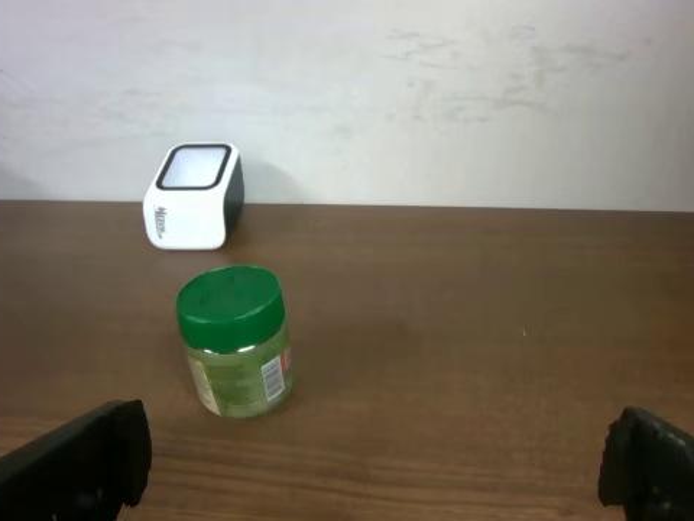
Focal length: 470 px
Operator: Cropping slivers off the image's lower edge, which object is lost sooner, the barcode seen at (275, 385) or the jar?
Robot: The barcode
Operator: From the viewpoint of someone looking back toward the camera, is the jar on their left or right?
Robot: Right
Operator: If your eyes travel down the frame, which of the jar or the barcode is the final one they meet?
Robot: The barcode
